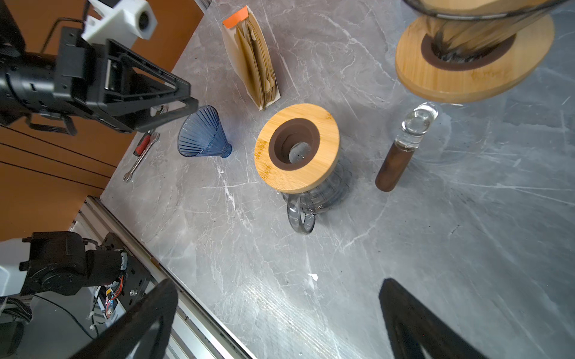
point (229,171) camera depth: 39.8 cm
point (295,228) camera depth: 23.4 cm
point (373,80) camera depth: 33.0 cm
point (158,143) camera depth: 54.0 cm
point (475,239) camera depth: 21.5 cm
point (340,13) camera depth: 41.2 cm
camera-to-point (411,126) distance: 17.5 cm
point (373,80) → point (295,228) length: 26.2 cm
